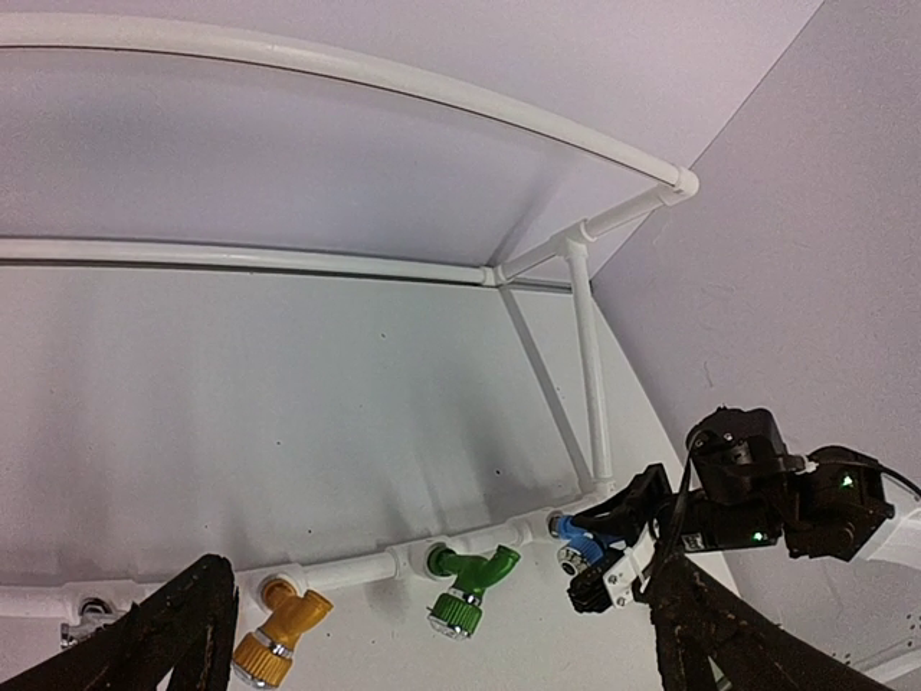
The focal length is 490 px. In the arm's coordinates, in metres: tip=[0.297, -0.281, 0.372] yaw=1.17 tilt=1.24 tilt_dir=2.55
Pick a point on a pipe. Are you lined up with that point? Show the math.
Pipe: at (94, 32)
Going straight down, the gripper lands at: (261, 651)
Offset right in the picture ≈ -0.220 m
Offset up in the picture ≈ 0.235 m
Picture right, in the arm's axes = (cos(yaw), sin(yaw)) = (cos(1.17), sin(1.17)) = (0.390, 0.921)
Picture up, in the arm's axes = (-sin(yaw), cos(yaw)) = (-0.921, 0.390)
Move = offset right × picture right + offset up × picture up = -0.220 × (0.390, 0.921) + 0.235 × (-0.921, 0.390) = (-0.302, -0.111) m
Goal = tip + move = (0.297, -0.281) + (-0.302, -0.111) = (-0.005, -0.392) m
Length of the move = √((-0.302)² + (-0.111)²) = 0.322 m
Lined up (within 0.02 m)? 0.322 ≥ 0.02, so no
